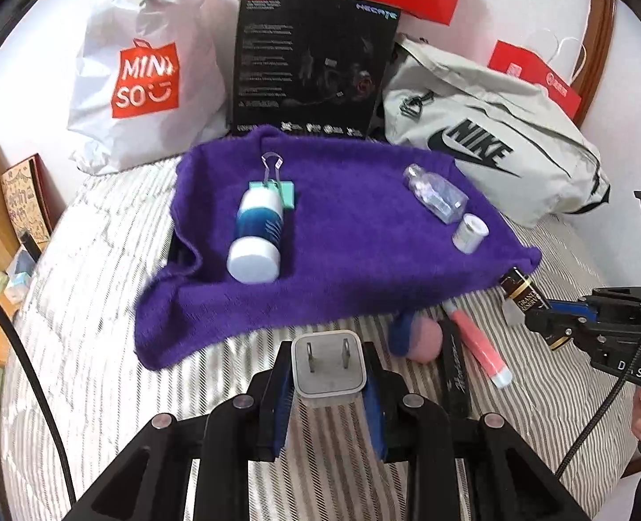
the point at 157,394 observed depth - 13.7 centimetres
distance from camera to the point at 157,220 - 23.7 centimetres
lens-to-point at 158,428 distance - 5.6 centimetres
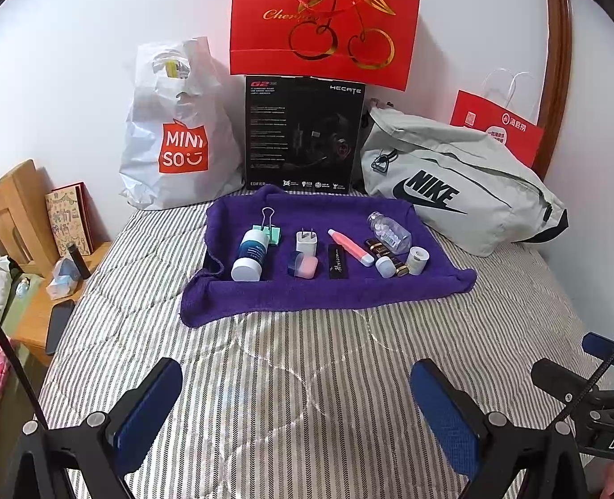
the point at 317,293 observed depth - 30.4 centimetres
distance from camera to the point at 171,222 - 44.2 centimetres
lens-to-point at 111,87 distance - 43.2 centimetres
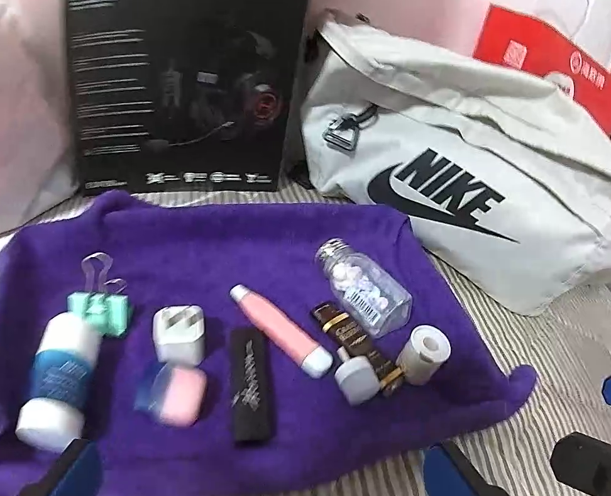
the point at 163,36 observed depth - 27.9 centimetres
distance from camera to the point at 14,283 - 22.0 centimetres
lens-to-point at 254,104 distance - 34.5 centimetres
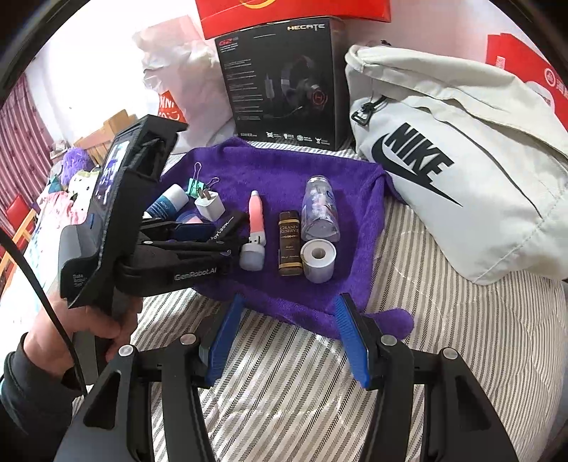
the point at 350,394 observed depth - 13.6 centimetres
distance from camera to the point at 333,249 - 18.4 centimetres
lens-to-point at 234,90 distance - 32.4 centimetres
